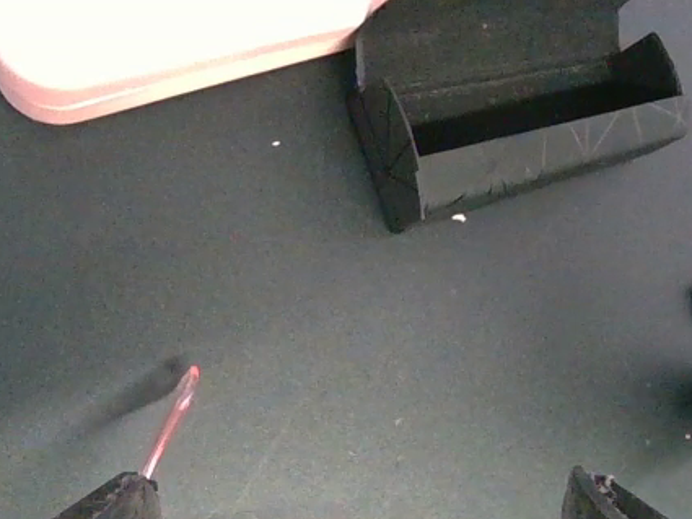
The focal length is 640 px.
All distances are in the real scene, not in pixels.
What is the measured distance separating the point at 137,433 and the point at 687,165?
306 millimetres

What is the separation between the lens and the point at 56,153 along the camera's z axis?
193 millimetres

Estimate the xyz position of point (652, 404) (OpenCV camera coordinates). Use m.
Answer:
(0.142, 0.067, 0.289)

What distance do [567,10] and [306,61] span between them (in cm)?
12.4

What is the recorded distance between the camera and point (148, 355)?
19.3 cm

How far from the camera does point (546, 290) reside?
273 mm

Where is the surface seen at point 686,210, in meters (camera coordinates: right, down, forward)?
(0.179, -0.026, 0.330)

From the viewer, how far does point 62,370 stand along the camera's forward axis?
0.181 m

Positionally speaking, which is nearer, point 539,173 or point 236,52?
point 236,52

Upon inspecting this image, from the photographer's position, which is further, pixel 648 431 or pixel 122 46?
pixel 648 431

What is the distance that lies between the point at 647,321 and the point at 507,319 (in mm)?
87

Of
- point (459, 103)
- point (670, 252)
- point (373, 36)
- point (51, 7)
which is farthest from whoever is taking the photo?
point (670, 252)

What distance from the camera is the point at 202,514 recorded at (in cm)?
19.0

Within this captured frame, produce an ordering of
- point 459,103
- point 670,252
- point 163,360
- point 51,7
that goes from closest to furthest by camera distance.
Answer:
point 51,7 < point 163,360 < point 459,103 < point 670,252

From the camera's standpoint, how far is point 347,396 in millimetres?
219

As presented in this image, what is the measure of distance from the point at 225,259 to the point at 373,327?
59 millimetres

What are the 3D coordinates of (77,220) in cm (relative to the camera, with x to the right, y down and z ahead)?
(-8.0, -1.1, 19.1)

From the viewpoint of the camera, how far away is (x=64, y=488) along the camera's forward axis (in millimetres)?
175

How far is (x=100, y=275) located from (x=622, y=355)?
22.5 cm

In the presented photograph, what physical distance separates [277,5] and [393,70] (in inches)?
2.21

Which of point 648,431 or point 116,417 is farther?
point 648,431

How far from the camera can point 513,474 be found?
0.803 feet

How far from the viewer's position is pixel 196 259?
20.5 cm
